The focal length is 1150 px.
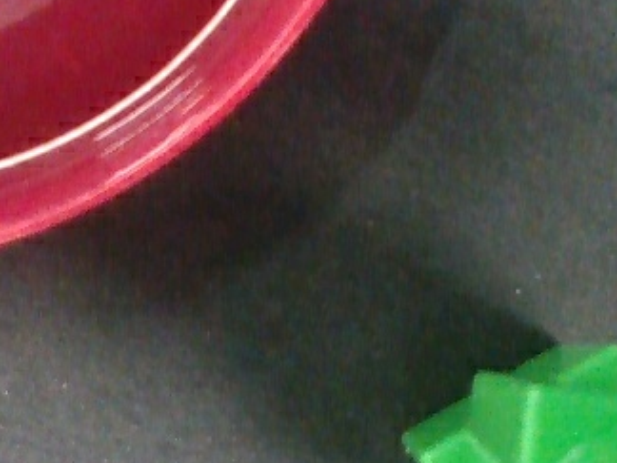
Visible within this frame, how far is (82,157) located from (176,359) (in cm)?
3.6

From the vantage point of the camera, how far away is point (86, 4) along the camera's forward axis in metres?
0.193

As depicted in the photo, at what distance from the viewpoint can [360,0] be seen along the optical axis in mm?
194

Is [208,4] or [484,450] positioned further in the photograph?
[208,4]

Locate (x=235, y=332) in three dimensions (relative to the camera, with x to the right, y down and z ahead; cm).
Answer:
(-1.2, 1.7, 19.0)

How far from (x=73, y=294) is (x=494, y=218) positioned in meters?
0.071

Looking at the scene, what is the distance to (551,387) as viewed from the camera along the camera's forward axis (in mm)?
115

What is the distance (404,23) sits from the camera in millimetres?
194

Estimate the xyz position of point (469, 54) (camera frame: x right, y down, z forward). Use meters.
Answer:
(0.026, -0.029, 0.193)

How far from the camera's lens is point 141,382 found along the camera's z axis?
190 mm

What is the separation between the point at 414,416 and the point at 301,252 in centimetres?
3.3

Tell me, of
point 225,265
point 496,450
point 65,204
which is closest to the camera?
point 496,450

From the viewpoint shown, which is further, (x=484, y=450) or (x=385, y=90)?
(x=385, y=90)

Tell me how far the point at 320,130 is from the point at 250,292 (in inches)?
1.15

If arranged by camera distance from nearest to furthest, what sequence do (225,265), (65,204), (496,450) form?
(496,450) < (65,204) < (225,265)

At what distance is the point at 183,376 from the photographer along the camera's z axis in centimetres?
19.0

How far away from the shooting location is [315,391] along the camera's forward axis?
0.189m

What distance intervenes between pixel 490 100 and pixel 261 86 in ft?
0.123

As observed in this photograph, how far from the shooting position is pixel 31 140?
0.619 ft

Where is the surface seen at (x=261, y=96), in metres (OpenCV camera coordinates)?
(-0.008, -0.022, 0.193)

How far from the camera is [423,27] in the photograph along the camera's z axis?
194 mm

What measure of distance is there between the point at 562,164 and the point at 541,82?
0.045ft
